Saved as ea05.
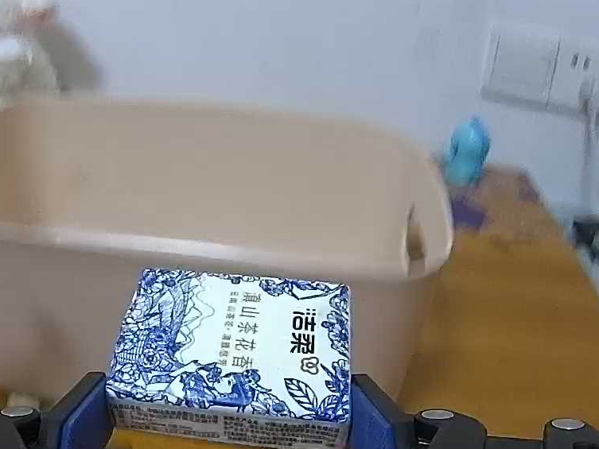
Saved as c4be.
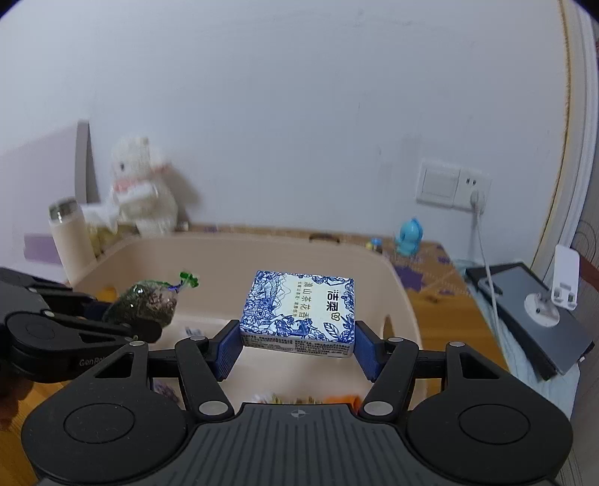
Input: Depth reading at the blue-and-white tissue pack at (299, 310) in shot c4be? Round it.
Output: 5 inches
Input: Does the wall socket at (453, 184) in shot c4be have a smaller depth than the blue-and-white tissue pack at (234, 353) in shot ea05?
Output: No
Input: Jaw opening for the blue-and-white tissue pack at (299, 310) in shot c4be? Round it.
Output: 2 inches
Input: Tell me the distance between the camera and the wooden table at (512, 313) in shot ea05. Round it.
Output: 16 inches
